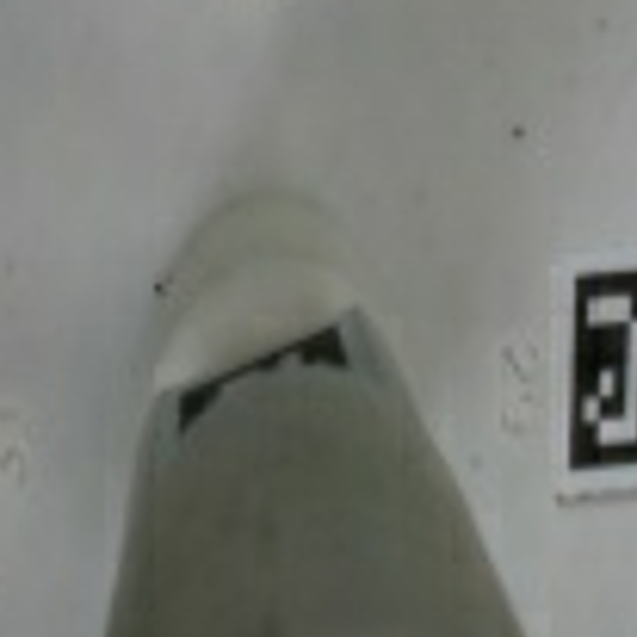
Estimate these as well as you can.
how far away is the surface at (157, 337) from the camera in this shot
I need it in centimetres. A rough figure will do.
The surface at (157, 337) sits 16 centimetres from the camera.
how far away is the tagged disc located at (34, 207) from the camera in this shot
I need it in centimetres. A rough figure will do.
The tagged disc located at (34, 207) sits 15 centimetres from the camera.
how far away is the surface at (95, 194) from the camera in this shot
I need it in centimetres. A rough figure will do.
The surface at (95, 194) sits 15 centimetres from the camera.
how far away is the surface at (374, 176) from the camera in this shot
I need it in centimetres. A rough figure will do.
The surface at (374, 176) sits 16 centimetres from the camera.
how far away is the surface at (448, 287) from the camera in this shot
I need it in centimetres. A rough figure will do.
The surface at (448, 287) sits 16 centimetres from the camera.
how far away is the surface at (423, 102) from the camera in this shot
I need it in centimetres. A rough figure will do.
The surface at (423, 102) sits 16 centimetres from the camera.
